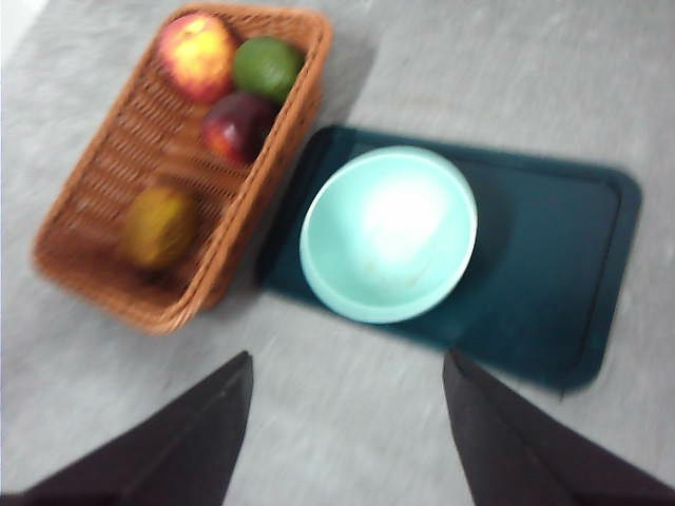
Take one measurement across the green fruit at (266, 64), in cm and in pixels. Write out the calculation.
True size ≈ 5.2 cm
Edge pixels: (253, 92), (279, 39)
Apparent size = √((279 - 253)² + (92 - 39)²) = 59 px
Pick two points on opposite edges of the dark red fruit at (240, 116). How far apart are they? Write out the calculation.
True size ≈ 5.8 cm
Edge pixels: (221, 156), (251, 94)
Apparent size = √((251 - 221)² + (156 - 94)²) = 69 px
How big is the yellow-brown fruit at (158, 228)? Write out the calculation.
True size ≈ 7.2 cm
Edge pixels: (152, 269), (166, 186)
Apparent size = √((166 - 152)² + (269 - 186)²) = 84 px
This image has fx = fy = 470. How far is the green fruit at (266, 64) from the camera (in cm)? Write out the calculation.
Distance from the camera = focal length · true size / apparent size = 470 · 5.2 / 59 = 41.4 cm
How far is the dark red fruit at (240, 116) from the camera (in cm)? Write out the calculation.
Distance from the camera = focal length · true size / apparent size = 470 · 5.8 / 69 = 39.5 cm
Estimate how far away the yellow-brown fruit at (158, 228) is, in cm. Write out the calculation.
Distance from the camera = focal length · true size / apparent size = 470 · 7.2 / 84 = 40.3 cm
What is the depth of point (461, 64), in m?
0.424
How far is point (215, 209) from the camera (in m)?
0.439
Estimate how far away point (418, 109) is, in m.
0.422
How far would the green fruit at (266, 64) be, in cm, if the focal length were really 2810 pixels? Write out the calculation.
Distance from the camera = focal length · true size / apparent size = 2810 · 5.2 / 59 = 247.7 cm
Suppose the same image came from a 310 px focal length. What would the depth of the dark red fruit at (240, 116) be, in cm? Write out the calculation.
Distance from the camera = focal length · true size / apparent size = 310 · 5.8 / 69 = 26.1 cm
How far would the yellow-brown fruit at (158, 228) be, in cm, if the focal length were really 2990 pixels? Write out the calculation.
Distance from the camera = focal length · true size / apparent size = 2990 · 7.2 / 84 = 256.3 cm
